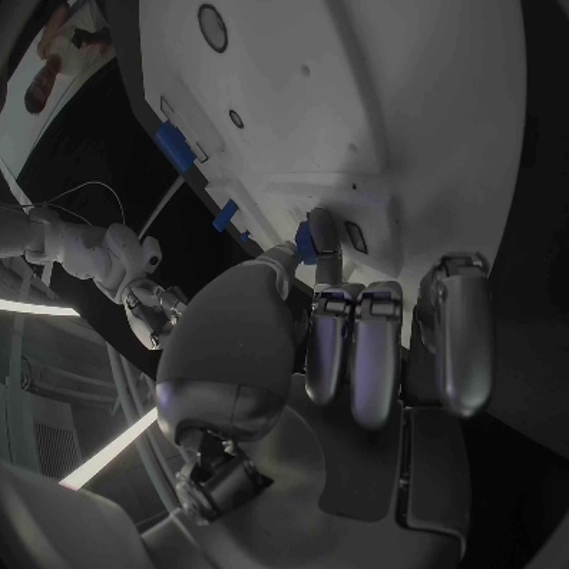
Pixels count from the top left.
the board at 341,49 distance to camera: 0.040 m
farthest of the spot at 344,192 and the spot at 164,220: The spot at 164,220
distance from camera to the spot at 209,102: 0.121 m
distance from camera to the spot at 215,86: 0.098 m
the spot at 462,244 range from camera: 0.065 m
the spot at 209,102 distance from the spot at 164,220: 1.253 m
